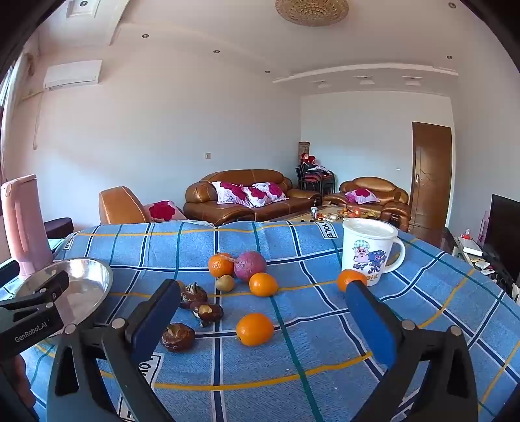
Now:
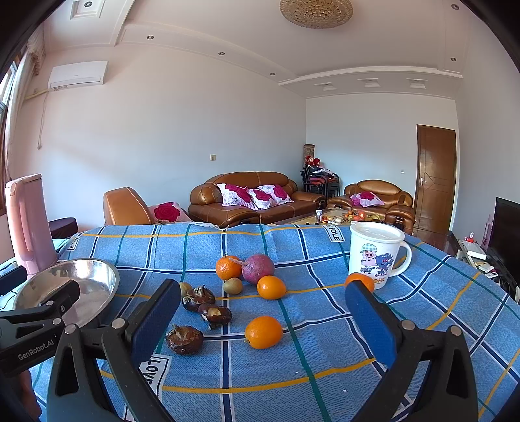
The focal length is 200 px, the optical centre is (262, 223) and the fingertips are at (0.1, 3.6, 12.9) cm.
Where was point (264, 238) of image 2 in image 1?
[256, 235]
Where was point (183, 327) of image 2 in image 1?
[175, 325]
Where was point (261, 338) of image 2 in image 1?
[251, 335]
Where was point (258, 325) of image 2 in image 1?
[248, 322]
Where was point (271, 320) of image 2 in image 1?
[261, 317]
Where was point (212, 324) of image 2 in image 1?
[204, 321]
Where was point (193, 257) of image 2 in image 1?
[186, 255]
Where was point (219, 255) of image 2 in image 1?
[212, 252]
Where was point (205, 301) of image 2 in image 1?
[197, 298]
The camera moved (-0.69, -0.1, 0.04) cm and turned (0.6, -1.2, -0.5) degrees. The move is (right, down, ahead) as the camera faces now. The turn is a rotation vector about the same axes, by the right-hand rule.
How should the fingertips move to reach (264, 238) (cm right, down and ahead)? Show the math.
Same point in image 1: (256, 235)
Lens distortion: small
Without the rotation = (256, 235) rotated by (-0.6, 1.2, 0.5) degrees = (260, 237)
Parallax in x = 260 - 264 = -4 px, too small to triangulate
Depth by eye ≈ 39.5 cm
Right of the camera = (x - centre x) · depth / focal length = (264 - 262) · 39.5 / 200 = 0.4 cm
Down from the camera = (y - centre y) · depth / focal length = (238 - 223) · 39.5 / 200 = 3.0 cm
From the fingertips = (right, down, depth) - fingertips = (0.4, 3.0, 39.5) - (0.1, 3.6, 12.9) = (0.3, -0.6, 26.6) cm
Is that point where the fingertips would close? no
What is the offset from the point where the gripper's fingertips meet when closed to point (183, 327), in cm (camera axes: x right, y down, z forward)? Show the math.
Same point in image 1: (175, 325)
Lens distortion: too large to triangulate
Depth by eye ≈ 18.7 cm
Right of the camera ≈ -8.7 cm
Down from the camera ≈ 11.5 cm
From the fingertips = (right, down, depth) - fingertips = (-8.7, 11.5, 18.7) - (0.1, 3.6, 12.9) = (-8.8, 7.9, 5.8) cm
Is that point where the fingertips would close? no
